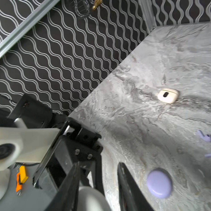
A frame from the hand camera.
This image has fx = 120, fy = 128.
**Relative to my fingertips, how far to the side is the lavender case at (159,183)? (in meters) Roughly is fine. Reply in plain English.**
The sideways correction needed to align the end effector with the lavender case at (159,183) is 0.13 m to the right.

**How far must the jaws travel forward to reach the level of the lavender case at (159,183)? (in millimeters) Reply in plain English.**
Ignoring sideways offset, the lavender case at (159,183) is ahead of the fingertips along the tool axis by 89 mm.

